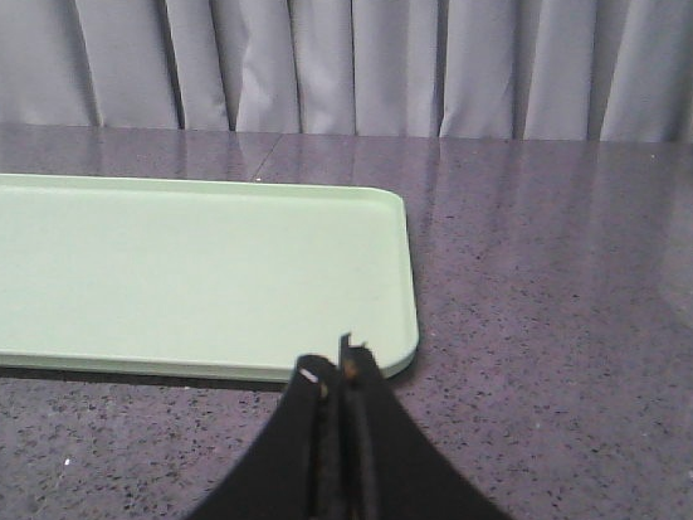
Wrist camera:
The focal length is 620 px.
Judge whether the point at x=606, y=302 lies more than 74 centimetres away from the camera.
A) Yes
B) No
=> B) No
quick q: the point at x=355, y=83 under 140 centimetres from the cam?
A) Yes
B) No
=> A) Yes
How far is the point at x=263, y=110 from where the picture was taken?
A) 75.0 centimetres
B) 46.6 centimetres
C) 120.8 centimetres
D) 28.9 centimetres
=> A) 75.0 centimetres
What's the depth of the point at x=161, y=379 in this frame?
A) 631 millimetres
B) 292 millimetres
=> B) 292 millimetres
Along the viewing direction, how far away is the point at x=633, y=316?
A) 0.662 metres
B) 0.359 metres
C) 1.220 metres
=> B) 0.359 metres
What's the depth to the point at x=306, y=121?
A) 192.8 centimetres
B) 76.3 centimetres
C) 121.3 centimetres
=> B) 76.3 centimetres
